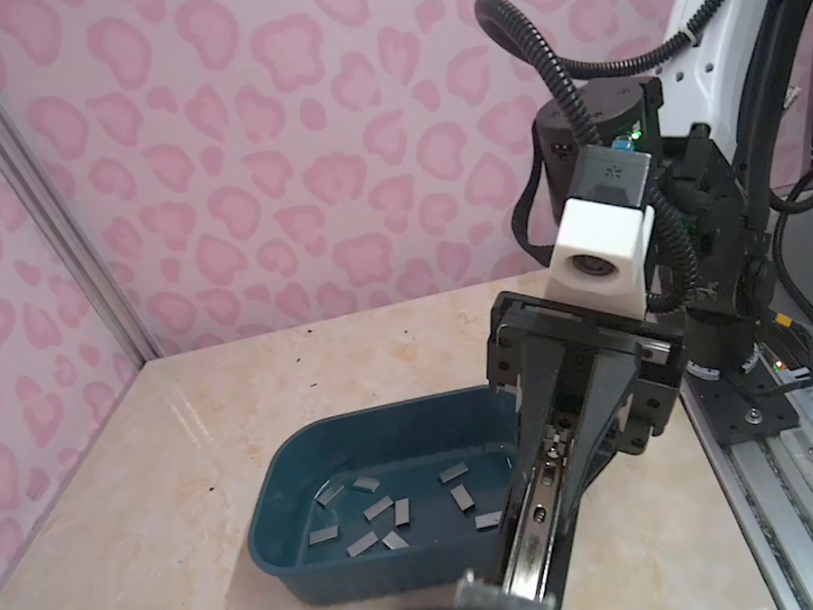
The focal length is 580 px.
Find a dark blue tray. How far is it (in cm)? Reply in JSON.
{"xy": [401, 442], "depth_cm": 57.0}
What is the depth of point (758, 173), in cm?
42.2
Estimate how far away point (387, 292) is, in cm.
89.3
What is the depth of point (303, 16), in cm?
68.4
